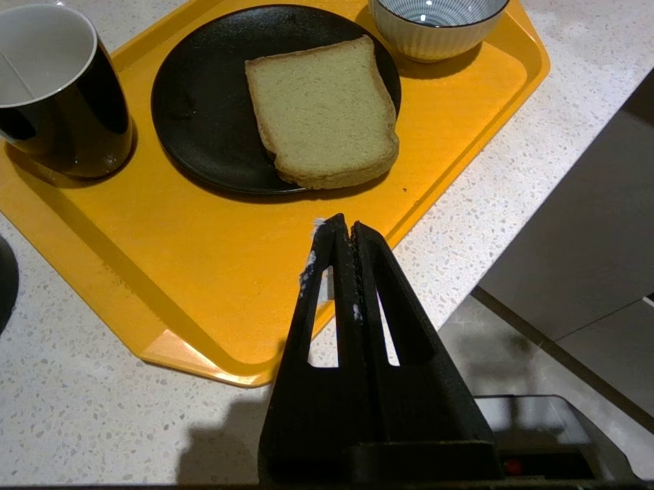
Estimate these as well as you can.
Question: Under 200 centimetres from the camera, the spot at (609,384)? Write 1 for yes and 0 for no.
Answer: 1

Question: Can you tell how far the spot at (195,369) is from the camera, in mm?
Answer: Roughly 268 millimetres

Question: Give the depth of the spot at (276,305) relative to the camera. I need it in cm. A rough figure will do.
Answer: Roughly 31 centimetres

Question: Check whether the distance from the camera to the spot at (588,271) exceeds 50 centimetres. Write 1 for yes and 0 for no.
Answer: 1

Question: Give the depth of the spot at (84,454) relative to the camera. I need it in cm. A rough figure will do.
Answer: Roughly 26 centimetres

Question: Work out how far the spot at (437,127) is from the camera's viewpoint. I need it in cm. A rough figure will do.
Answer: Roughly 38 centimetres

